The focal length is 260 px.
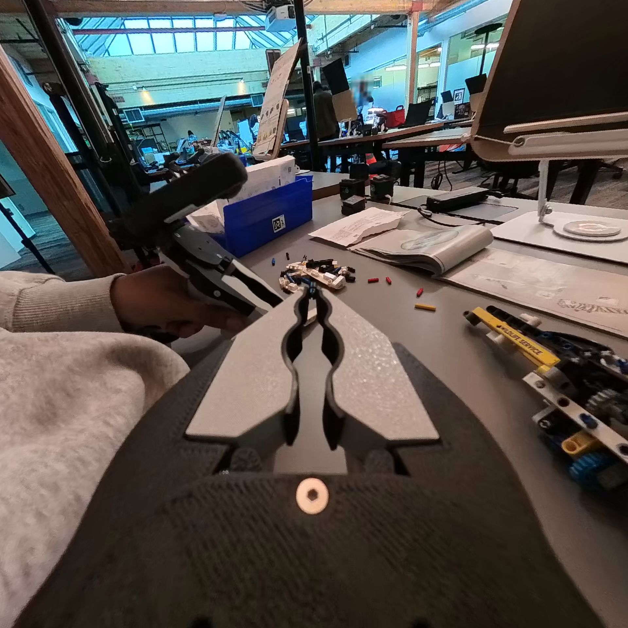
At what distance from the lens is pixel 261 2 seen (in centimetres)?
487.9

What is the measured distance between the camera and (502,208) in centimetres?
56.4

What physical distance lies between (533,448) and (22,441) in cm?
27.8

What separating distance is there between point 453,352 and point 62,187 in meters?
2.019

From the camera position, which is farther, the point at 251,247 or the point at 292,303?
the point at 251,247

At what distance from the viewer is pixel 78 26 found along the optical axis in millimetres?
4621

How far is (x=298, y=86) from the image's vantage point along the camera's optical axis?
4138 millimetres

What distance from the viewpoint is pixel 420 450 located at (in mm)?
62

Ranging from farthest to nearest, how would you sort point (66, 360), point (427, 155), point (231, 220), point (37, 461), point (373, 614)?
point (427, 155), point (231, 220), point (66, 360), point (37, 461), point (373, 614)

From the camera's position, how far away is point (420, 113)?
2.964 m

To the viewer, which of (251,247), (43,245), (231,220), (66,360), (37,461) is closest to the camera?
(37,461)

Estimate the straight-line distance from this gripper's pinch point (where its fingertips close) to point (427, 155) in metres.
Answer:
2.476

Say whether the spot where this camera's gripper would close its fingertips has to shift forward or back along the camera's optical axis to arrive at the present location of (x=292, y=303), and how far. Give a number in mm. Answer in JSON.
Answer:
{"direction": "back", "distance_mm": 36}

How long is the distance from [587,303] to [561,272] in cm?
7.1

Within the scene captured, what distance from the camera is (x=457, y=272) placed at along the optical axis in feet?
1.194

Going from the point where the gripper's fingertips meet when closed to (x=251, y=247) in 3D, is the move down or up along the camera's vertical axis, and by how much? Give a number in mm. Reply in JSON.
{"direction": "up", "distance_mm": 124}

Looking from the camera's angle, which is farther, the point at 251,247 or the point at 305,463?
the point at 251,247

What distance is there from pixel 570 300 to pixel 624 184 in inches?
155.17

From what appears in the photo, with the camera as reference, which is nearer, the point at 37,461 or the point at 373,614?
the point at 373,614

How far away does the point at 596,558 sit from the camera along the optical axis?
129mm

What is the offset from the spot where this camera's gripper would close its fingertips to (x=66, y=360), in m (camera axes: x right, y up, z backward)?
(-0.145, -0.042, -0.002)

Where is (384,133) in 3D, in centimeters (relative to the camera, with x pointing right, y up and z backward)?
(59.6, 153.0, -223.9)

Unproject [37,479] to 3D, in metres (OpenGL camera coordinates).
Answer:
(-0.106, -0.063, -0.101)

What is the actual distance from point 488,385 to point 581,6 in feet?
1.465

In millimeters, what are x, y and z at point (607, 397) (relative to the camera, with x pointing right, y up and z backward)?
(161, -46, -144)

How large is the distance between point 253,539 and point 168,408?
0.136 ft

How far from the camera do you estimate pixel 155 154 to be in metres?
4.810
